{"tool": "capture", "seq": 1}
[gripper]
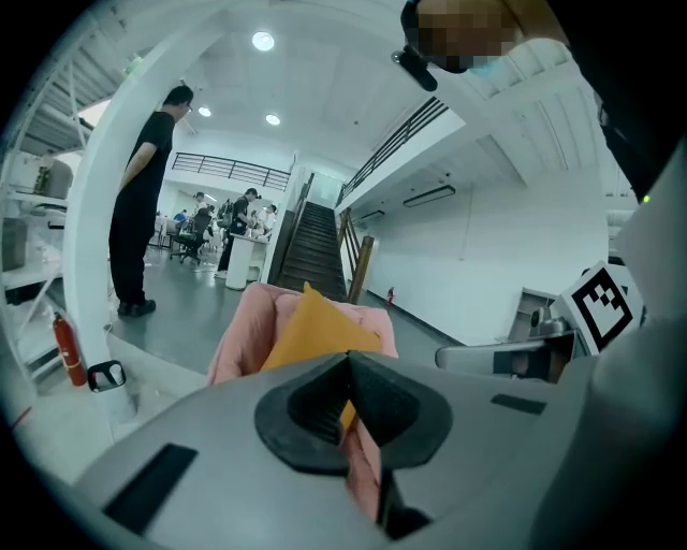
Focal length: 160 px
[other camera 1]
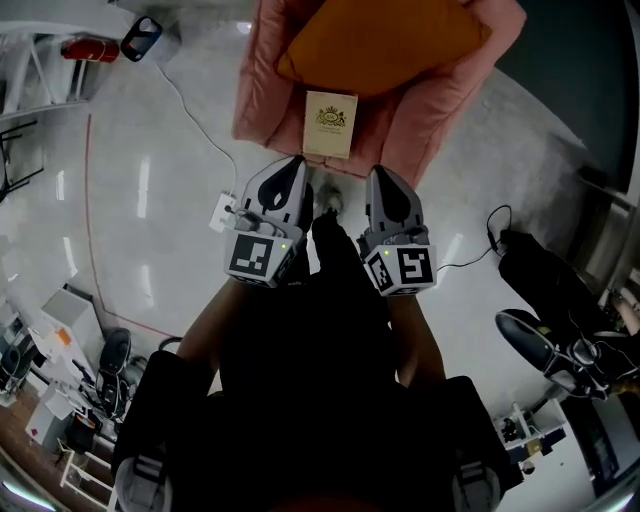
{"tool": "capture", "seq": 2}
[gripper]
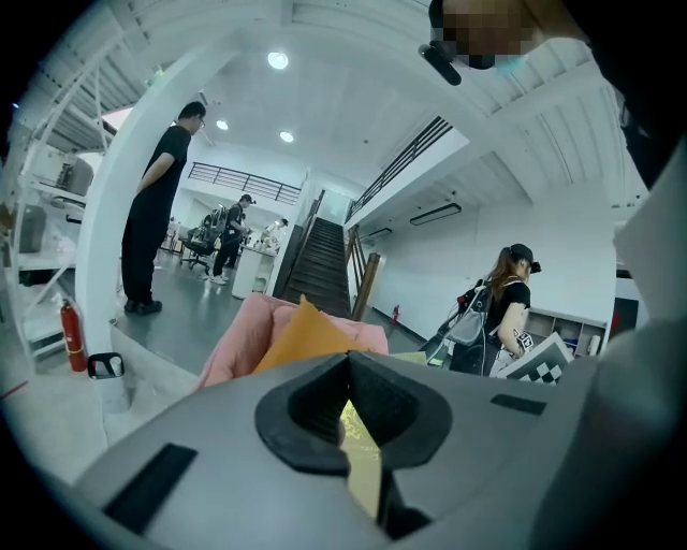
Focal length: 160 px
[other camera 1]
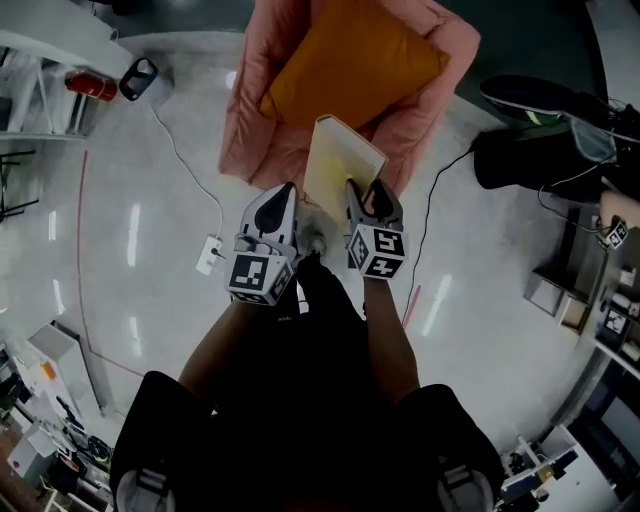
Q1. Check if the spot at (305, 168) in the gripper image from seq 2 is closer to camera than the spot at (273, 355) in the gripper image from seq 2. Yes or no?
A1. no

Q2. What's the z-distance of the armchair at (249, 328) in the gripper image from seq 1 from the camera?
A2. The camera is 0.48 meters from the armchair at (249, 328) in the gripper image from seq 1.

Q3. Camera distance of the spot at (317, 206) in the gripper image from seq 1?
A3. 5.82 meters, roughly.

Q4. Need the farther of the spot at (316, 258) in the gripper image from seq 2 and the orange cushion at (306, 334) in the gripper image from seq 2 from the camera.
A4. The more distant is the spot at (316, 258) in the gripper image from seq 2.

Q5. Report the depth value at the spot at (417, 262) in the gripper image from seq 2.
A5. Its depth is about 3.57 meters.

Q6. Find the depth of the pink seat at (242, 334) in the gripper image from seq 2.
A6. Its depth is about 0.49 meters.

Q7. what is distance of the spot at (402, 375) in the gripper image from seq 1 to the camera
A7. Roughly 0.07 meters.

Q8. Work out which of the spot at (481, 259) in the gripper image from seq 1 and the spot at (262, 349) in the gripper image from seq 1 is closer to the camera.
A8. The spot at (262, 349) in the gripper image from seq 1 is the nearer one.

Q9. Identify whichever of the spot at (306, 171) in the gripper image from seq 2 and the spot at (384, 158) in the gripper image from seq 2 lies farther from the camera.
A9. It would be the spot at (306, 171) in the gripper image from seq 2.

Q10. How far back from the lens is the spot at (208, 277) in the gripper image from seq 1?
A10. Roughly 2.21 meters from the viewpoint.

